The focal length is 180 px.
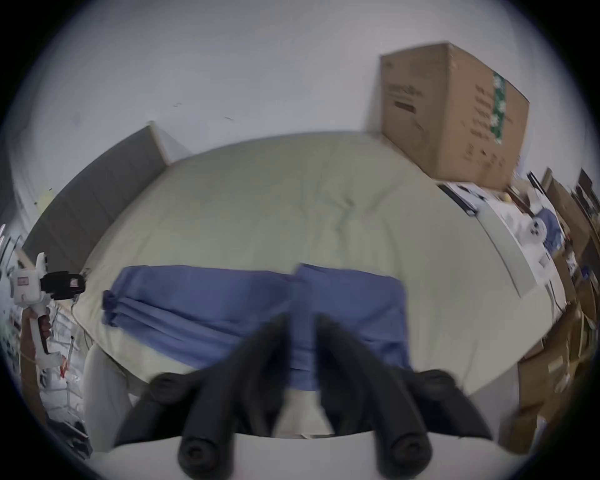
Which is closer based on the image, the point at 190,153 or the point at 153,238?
the point at 153,238

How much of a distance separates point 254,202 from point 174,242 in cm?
25.3

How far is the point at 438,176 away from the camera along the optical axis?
0.491 m

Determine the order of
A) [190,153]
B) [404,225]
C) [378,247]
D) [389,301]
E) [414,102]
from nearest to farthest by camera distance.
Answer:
[389,301], [378,247], [404,225], [414,102], [190,153]

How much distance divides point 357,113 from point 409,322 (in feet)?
3.532

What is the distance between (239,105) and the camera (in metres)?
0.810

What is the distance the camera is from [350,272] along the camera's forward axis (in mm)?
278

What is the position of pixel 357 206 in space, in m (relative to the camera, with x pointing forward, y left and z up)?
(0.414, -0.141, 0.084)

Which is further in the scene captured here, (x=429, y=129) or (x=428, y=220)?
(x=429, y=129)

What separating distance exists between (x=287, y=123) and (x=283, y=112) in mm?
75

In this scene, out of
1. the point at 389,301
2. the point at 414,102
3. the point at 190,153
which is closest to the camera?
the point at 389,301

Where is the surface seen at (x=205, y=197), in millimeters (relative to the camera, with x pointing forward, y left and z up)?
(546, 325, 148)

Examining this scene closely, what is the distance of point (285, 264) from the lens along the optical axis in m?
0.323

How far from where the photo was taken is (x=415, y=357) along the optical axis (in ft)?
0.599

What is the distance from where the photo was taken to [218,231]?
411 millimetres

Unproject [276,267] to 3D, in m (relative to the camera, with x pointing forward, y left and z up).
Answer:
(0.322, 0.043, -0.049)

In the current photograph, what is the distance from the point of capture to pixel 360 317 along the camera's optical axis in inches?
8.92

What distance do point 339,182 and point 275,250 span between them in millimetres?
292

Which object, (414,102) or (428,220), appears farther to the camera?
(414,102)

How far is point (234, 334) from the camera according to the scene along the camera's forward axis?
0.706 feet

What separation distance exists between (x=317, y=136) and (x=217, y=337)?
0.998 m

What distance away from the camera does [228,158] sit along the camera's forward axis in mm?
802

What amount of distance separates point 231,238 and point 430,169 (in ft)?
2.265
